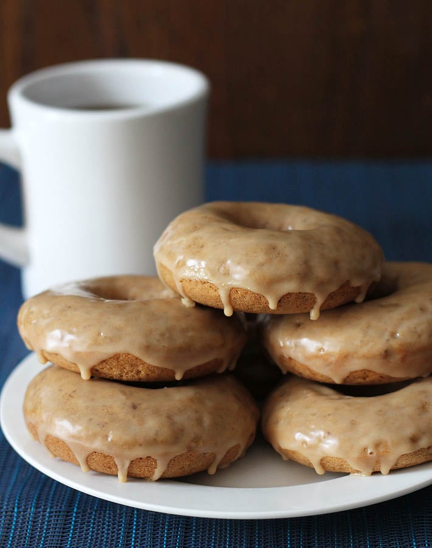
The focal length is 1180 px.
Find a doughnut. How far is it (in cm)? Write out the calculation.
Position in the image: (140, 424)
Opposite edges: (25, 416), (255, 429)
Apparent size = sqrt((255 - 25)**2 + (429 - 416)**2) = 230 px
Real size ~ 8.2 cm
Depth = focal length * real size / apparent size = 1180 * 8.2 / 230 = 42.1 cm
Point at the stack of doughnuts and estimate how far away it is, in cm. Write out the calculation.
Position in the image: (134, 380)
Opposite edges: (17, 321), (253, 436)
Apparent size = sqrt((253 - 17)**2 + (436 - 321)**2) = 263 px
Real size ~ 9.5 cm
Depth = focal length * real size / apparent size = 1180 * 9.5 / 263 = 42.6 cm
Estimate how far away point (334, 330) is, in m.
0.428
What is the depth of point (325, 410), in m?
0.421
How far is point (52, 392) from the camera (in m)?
0.432
